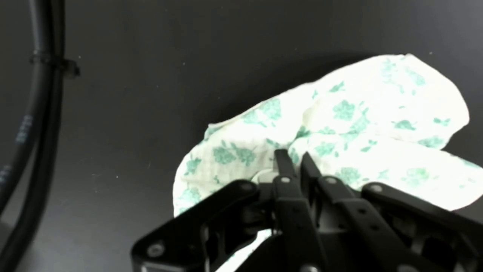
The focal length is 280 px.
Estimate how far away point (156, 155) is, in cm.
19.9
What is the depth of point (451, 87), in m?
0.144
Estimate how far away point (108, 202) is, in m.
0.223
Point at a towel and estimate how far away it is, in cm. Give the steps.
Position in the image: (374, 118)
Edge pixels: (204, 137), (455, 131)
Apparent size = √((455 - 204)² + (137 - 131)²) = 251 px
Real size ≈ 14.3 cm
Depth = focal length · real size / apparent size = 280 · 14.3 / 251 = 16.0 cm
